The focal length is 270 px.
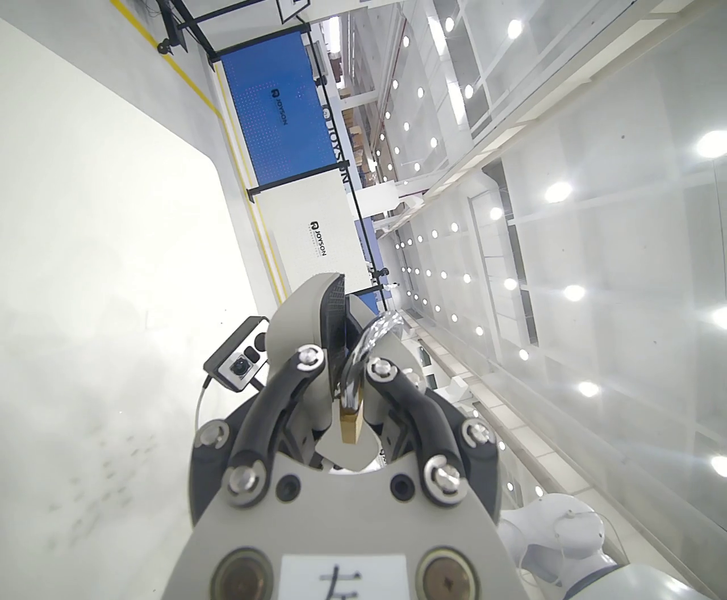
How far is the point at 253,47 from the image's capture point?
2.755 metres

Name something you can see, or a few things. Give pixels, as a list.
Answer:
- silver shackle (373, 338)

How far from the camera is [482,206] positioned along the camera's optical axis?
6.548m

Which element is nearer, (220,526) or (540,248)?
(220,526)

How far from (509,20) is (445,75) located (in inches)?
59.86

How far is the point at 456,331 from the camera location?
334.72 inches

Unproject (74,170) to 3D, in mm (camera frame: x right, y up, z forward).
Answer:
(-269, 125, 240)

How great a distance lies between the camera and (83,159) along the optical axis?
25.3 centimetres

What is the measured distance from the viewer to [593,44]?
3275 millimetres

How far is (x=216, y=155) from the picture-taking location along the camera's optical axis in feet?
7.837

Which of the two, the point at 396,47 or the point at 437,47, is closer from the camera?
the point at 437,47

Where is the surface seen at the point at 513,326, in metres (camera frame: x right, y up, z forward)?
(3.904, -0.624, 6.502)

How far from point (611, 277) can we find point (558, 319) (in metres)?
1.307

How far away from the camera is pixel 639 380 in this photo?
13.778 feet

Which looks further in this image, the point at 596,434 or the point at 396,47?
the point at 396,47

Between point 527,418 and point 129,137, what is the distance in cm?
852.7

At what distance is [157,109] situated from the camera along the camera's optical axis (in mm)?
1591

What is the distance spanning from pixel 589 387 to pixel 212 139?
7246 millimetres
